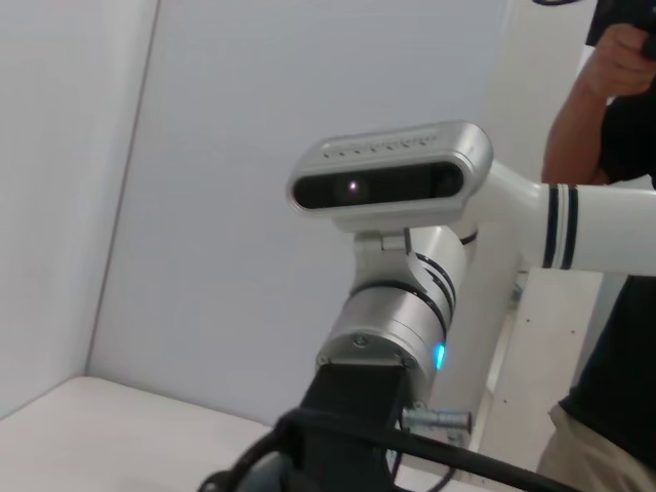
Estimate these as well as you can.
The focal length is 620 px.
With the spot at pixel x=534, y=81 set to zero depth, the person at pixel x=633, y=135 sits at -89.7 centimetres.
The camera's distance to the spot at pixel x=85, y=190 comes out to 67.6 centimetres.
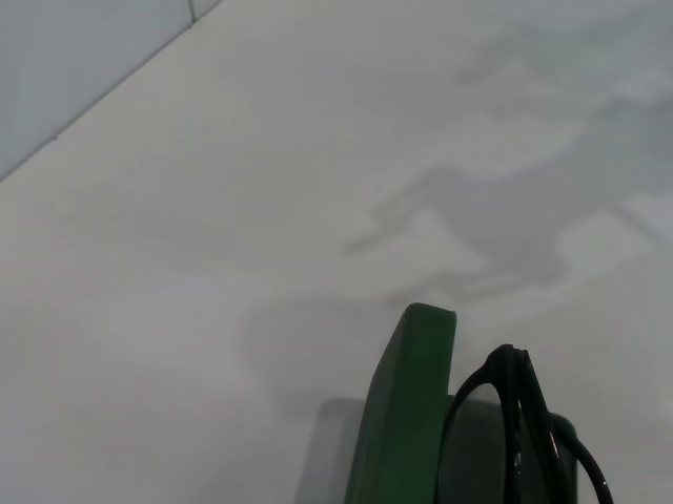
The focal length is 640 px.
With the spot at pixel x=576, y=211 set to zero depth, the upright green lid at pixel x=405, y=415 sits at -16.6 centimetres.
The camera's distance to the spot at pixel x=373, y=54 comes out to 43.7 centimetres.
